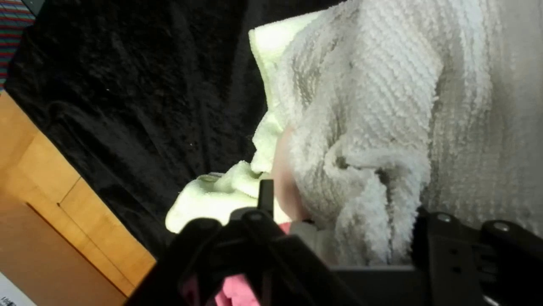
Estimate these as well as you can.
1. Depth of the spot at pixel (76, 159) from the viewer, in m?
Approximately 0.373 m.
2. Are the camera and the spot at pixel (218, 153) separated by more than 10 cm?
Yep
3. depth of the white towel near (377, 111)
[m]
The white towel near (377, 111) sits about 0.124 m away.
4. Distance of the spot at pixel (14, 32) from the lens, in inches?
Looks like 13.5 in.
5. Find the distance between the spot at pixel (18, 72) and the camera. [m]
Maybe 0.362 m.
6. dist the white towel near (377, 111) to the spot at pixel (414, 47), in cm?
Around 3.1 cm.
